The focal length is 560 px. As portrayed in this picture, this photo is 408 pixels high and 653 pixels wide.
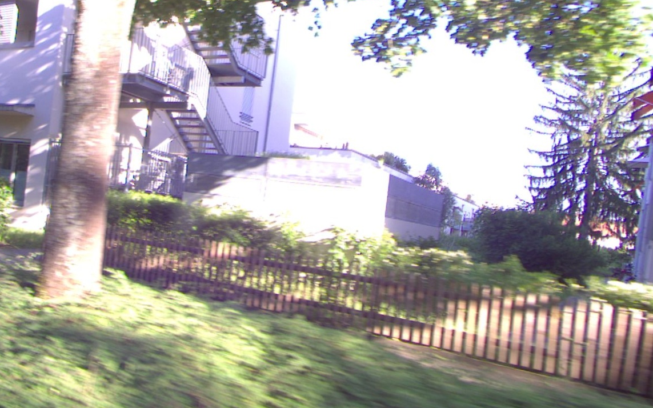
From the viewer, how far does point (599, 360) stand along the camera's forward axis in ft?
20.1

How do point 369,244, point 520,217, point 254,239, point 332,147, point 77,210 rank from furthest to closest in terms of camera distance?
1. point 332,147
2. point 520,217
3. point 369,244
4. point 254,239
5. point 77,210

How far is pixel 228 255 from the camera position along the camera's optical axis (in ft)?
27.7

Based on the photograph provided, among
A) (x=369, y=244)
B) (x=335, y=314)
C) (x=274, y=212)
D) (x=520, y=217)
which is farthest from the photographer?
(x=520, y=217)

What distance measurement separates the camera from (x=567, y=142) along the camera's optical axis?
1976 inches

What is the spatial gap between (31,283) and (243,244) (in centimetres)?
416

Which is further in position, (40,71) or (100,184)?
(40,71)

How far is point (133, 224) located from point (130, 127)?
10006 mm

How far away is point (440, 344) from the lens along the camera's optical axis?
23.5ft

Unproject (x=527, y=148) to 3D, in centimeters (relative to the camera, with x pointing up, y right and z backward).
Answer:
(521, 1950, -5894)

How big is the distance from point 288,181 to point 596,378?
284 inches

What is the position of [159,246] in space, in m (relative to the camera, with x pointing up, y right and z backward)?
(-0.63, -2.63, -8.60)

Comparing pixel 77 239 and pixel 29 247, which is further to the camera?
pixel 29 247

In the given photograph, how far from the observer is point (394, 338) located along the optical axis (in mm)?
7053

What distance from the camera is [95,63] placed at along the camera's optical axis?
4.17m

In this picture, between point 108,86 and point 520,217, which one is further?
point 520,217

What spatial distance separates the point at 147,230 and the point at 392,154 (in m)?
45.0

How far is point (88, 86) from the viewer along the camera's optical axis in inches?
164

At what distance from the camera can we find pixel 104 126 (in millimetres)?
4248

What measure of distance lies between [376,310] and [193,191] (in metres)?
7.12

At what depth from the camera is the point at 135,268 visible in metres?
8.76

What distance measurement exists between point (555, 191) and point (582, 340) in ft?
164

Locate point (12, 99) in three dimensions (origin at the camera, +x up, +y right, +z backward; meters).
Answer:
(3.03, -9.44, -16.04)
